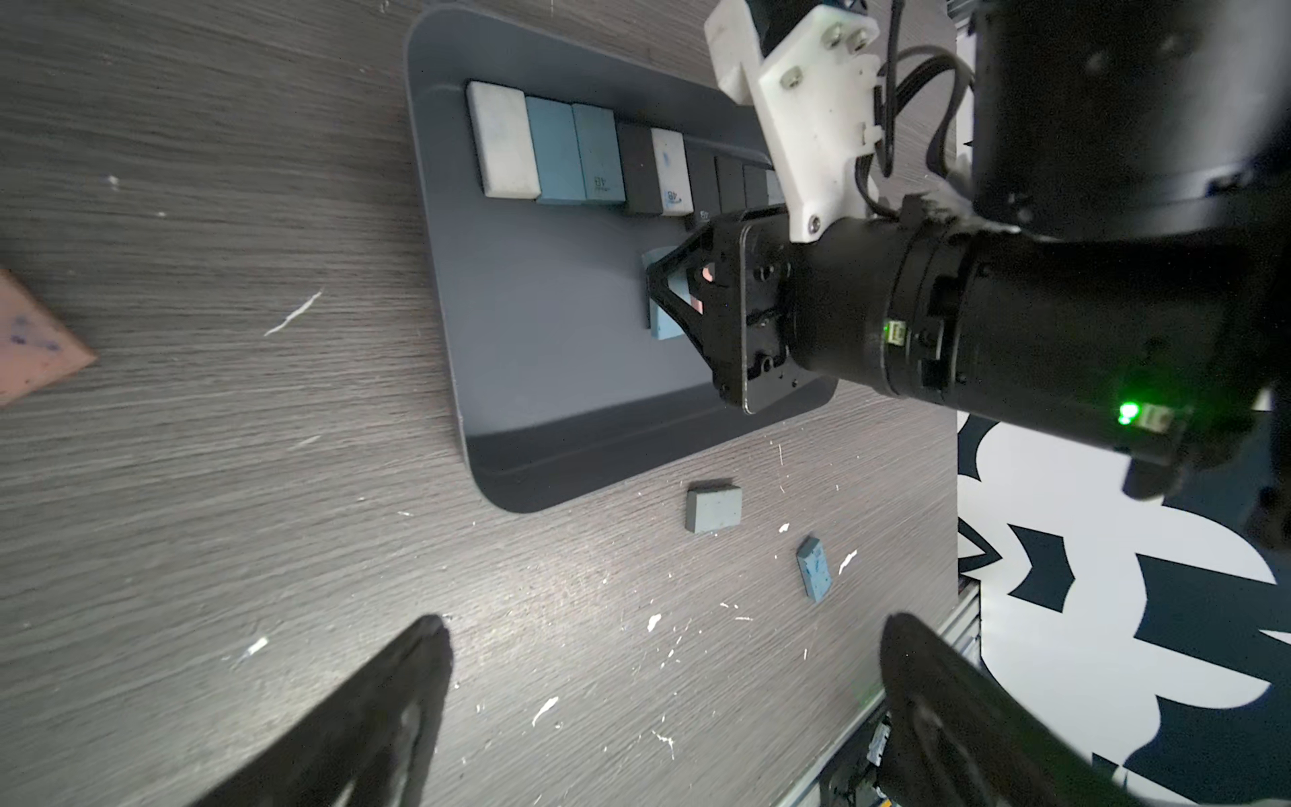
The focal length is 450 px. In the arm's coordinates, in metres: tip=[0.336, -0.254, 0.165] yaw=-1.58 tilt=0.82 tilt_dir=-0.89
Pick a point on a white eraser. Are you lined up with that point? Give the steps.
White eraser: at (499, 116)
Going straight down, the gripper lands at: (454, 509)
Offset right in the picture ≈ 0.012 m
Offset up in the picture ≈ 0.167 m
Picture right, in the arm's axes = (cos(yaw), sin(yaw)) = (cos(-1.58), sin(-1.58)) = (-0.009, -1.000)
Picture up, in the arm's axes = (-sin(yaw), cos(yaw)) = (1.000, -0.009)
Move = offset right × picture right + offset up × picture up = 0.012 × (-0.009, -1.000) + 0.167 × (1.000, -0.009) = (0.167, -0.014) m
Target = tip + move = (0.336, -0.254) + (0.167, -0.014) = (0.503, -0.268) m
Length of the move = √(0.167² + (-0.014)²) = 0.168 m
Lined up (within 0.02 m)? 0.168 ≥ 0.02, so no
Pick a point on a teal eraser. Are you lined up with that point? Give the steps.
Teal eraser: at (813, 567)
Going straight down, the gripper lands at: (454, 509)
Offset right in the picture ≈ 0.285 m
Offset up in the picture ≈ -0.086 m
Picture right, in the arm's axes = (cos(yaw), sin(yaw)) = (cos(-1.58), sin(-1.58)) = (-0.009, -1.000)
Picture up, in the arm's axes = (-sin(yaw), cos(yaw)) = (1.000, -0.009)
Move = offset right × picture right + offset up × picture up = 0.285 × (-0.009, -1.000) + (-0.086) × (1.000, -0.009) = (-0.089, -0.284) m
Target = tip + move = (0.336, -0.254) + (-0.089, -0.284) = (0.247, -0.538) m
Length of the move = √((-0.089)² + (-0.284)²) = 0.298 m
Lined up (within 0.02 m)? 0.298 ≥ 0.02, so no
